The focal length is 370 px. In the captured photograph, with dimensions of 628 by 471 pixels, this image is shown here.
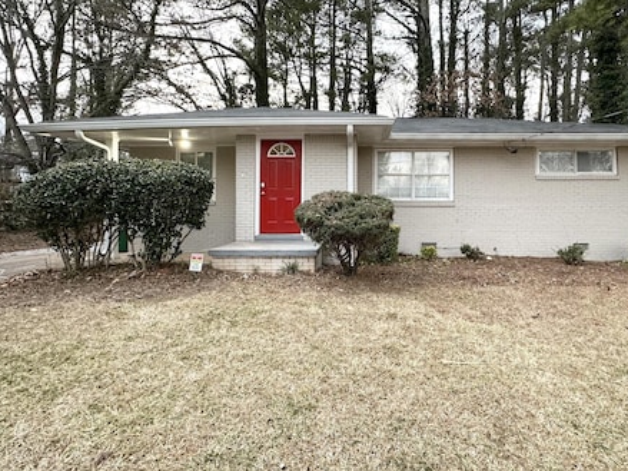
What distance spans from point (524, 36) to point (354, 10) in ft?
24.1

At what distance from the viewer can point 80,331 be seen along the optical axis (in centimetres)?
393

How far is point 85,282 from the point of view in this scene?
18.7 feet

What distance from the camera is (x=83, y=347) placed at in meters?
3.57

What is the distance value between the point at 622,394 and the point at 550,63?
54.2 ft

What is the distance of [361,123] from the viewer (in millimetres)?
6316

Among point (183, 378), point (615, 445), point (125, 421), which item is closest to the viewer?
point (615, 445)

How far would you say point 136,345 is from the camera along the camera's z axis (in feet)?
11.7

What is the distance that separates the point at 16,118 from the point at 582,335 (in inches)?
667

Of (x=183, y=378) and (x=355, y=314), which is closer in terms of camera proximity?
(x=183, y=378)

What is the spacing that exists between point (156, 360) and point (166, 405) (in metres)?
0.74

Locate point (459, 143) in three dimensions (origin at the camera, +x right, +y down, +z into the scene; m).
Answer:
(3.15, -1.97, 7.44)

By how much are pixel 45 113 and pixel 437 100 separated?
1413 centimetres

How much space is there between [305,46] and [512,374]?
53.3ft

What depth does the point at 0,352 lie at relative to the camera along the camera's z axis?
351 centimetres

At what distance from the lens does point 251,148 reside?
7290mm

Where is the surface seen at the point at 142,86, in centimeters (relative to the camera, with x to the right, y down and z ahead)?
(-653, -586, 1484)

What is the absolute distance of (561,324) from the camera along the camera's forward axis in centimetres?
392

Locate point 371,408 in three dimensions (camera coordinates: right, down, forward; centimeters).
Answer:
(39, 111, 247)

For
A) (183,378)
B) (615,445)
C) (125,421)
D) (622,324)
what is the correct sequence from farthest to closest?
(622,324), (183,378), (125,421), (615,445)

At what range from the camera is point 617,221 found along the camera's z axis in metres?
7.18

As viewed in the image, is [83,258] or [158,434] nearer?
[158,434]

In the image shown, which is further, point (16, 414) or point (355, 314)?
point (355, 314)
